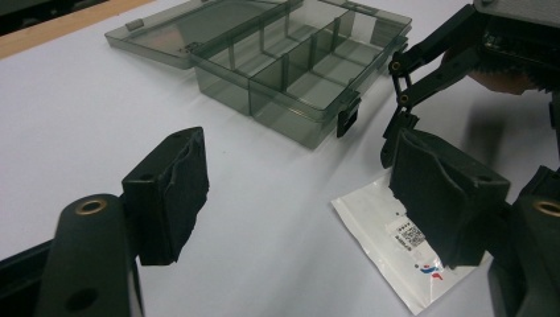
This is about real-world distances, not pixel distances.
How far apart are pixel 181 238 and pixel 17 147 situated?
21.7 centimetres

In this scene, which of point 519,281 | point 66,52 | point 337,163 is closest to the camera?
point 519,281

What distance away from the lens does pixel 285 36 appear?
13.65 inches

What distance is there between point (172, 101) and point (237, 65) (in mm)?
79

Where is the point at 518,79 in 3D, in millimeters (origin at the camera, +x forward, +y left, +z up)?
(204, -171, 57)

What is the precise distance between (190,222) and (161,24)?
34.8cm

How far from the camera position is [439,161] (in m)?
0.082

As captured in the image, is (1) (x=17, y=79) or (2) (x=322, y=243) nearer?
(2) (x=322, y=243)

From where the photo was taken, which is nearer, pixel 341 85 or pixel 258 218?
pixel 258 218

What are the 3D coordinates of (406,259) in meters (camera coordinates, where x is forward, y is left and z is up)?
(0.170, -0.075, -0.060)

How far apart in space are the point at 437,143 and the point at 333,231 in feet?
0.346

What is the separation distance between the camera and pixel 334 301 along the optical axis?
153 millimetres

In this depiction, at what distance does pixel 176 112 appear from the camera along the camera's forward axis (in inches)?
9.84

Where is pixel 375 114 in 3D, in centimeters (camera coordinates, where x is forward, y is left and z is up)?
(26.3, -8.8, 4.1)

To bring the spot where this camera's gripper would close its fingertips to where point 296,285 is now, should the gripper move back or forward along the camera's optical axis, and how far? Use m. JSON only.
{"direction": "forward", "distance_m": 0.050}

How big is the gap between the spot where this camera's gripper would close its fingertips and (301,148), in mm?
122

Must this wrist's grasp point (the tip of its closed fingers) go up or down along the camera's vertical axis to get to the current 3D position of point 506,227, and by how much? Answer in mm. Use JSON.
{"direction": "down", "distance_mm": 22}

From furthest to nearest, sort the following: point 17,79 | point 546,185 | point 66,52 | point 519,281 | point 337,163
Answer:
1. point 66,52
2. point 17,79
3. point 337,163
4. point 546,185
5. point 519,281

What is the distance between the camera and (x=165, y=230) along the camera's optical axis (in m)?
0.074

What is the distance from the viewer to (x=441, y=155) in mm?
83

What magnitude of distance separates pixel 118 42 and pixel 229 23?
13.6 centimetres

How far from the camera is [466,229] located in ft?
0.245

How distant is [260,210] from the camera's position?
7.45 inches

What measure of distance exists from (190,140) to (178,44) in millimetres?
283

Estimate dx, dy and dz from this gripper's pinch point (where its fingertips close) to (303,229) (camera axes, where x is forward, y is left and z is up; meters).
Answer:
(0.074, -0.010, -0.049)

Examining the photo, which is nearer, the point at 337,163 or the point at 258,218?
the point at 258,218

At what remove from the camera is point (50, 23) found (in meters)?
0.383
